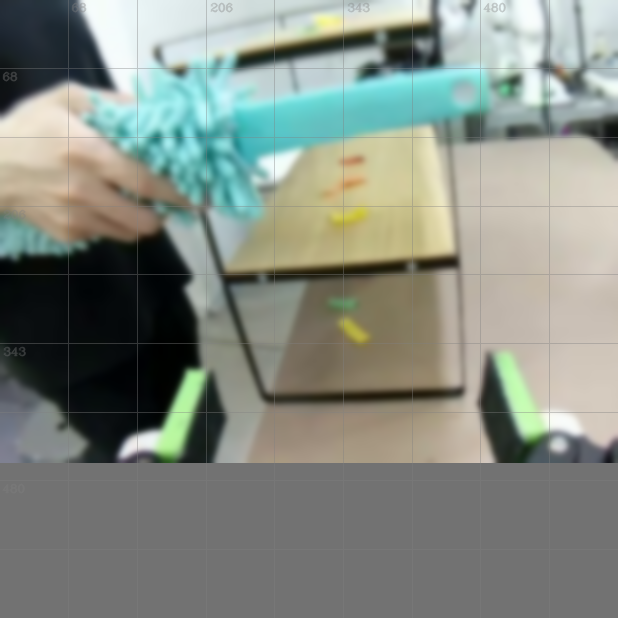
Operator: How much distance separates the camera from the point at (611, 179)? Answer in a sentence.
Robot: The point at (611, 179) sits about 81 cm away.
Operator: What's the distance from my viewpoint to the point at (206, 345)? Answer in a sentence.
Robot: I'd estimate 200 cm.
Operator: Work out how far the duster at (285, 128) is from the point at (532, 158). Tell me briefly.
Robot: Estimated: 87 cm.
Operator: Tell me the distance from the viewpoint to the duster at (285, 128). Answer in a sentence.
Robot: The camera is 24 cm from the duster at (285, 128).
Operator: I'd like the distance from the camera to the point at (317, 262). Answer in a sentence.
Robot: I'd say 40 cm.
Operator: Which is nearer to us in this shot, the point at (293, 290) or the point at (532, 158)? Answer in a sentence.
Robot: The point at (532, 158) is in front.
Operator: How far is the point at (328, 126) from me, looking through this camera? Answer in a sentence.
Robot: It's 24 cm away.
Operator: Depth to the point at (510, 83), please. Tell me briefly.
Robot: 231 cm, roughly.
